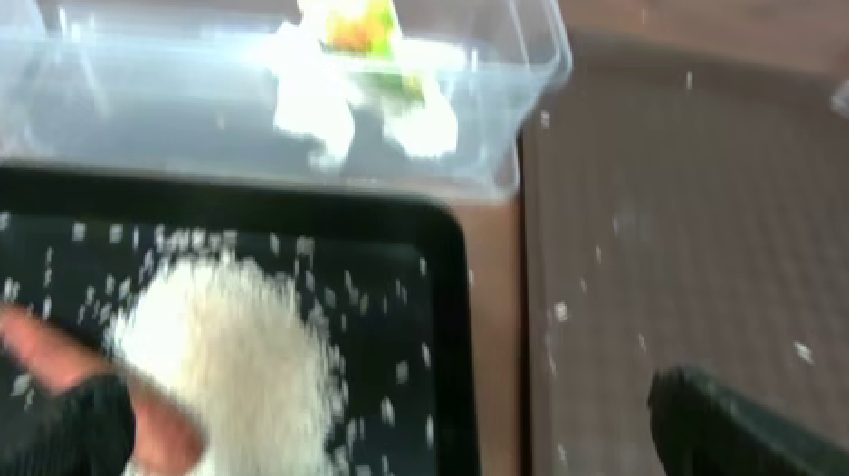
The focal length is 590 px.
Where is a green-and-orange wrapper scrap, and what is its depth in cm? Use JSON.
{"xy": [346, 13], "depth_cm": 37.3}
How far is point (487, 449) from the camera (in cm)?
28.8
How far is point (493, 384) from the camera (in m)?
0.31
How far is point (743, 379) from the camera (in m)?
0.32
